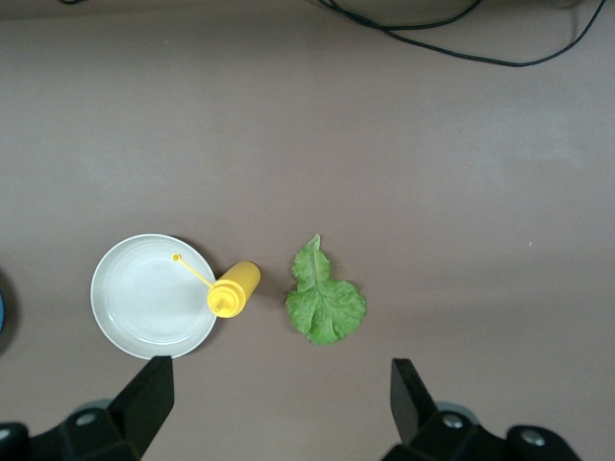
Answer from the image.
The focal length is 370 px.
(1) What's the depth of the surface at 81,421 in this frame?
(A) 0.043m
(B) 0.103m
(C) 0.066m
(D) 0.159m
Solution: (B)
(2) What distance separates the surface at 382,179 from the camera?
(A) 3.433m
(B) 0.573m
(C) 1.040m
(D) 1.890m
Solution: (B)
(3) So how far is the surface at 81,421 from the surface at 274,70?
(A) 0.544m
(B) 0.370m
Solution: (A)
